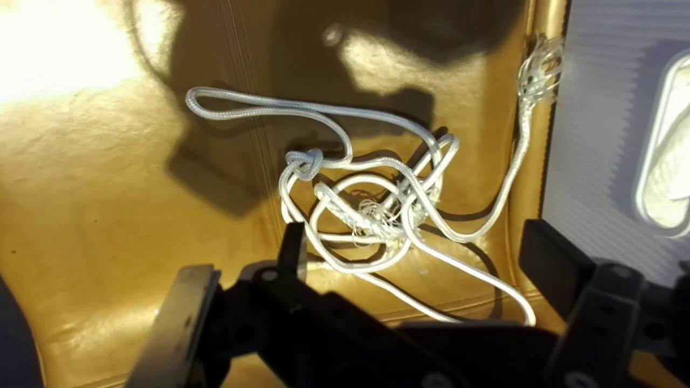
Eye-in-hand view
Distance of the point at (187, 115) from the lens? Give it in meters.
approx. 0.288 metres
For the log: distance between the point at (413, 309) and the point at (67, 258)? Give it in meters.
approx. 0.294 metres
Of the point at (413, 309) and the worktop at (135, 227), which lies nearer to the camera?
the worktop at (135, 227)
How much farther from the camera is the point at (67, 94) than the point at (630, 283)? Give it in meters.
approx. 0.159 metres
